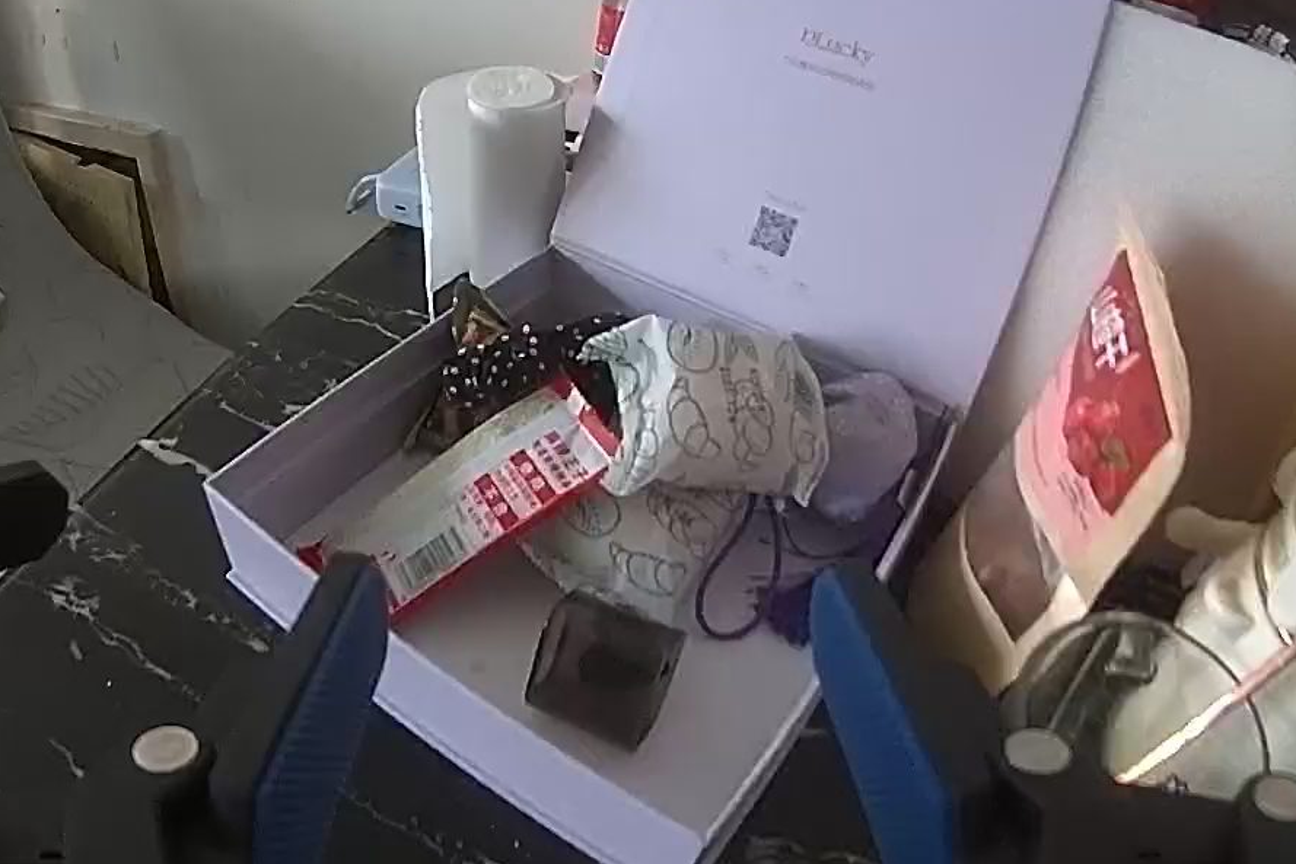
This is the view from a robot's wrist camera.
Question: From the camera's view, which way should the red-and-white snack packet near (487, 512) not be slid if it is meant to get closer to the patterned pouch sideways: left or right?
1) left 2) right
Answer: 1

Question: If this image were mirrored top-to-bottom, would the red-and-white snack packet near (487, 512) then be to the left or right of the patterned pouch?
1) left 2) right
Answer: 1

